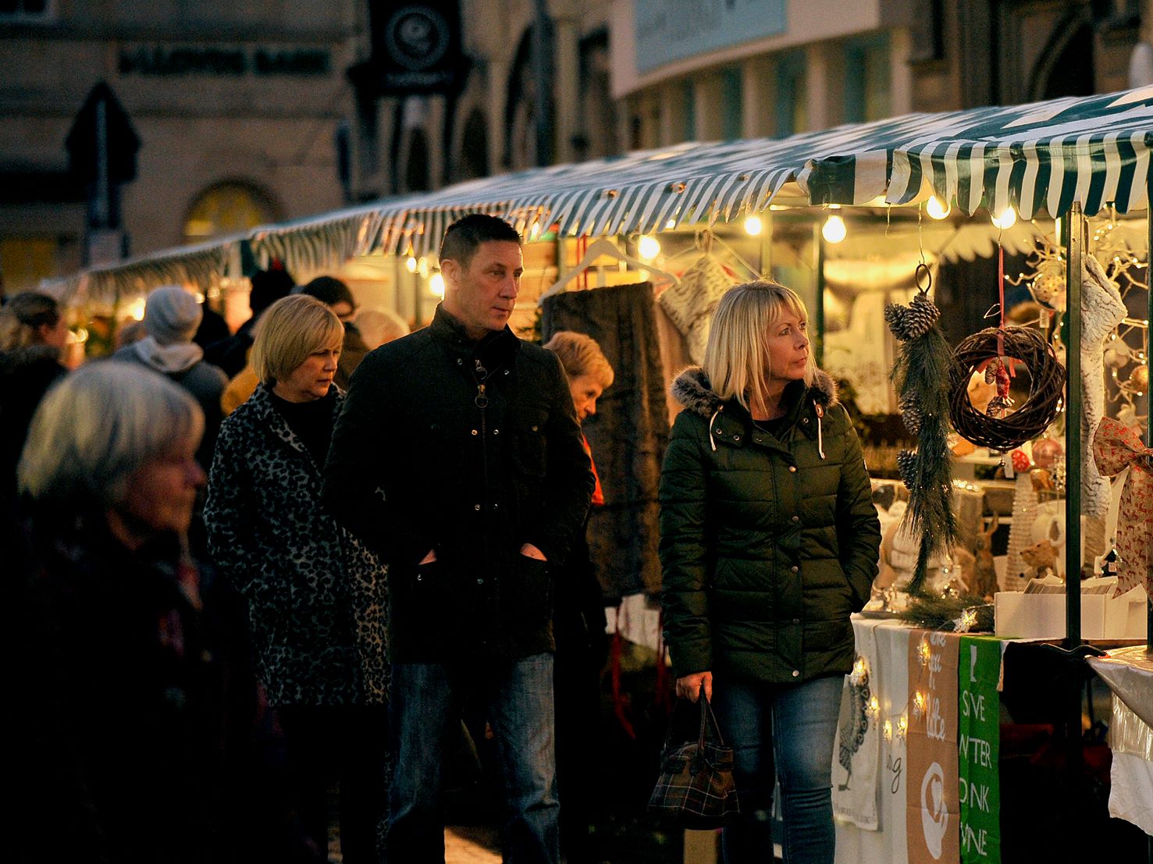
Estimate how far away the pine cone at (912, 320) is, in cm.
1258.0
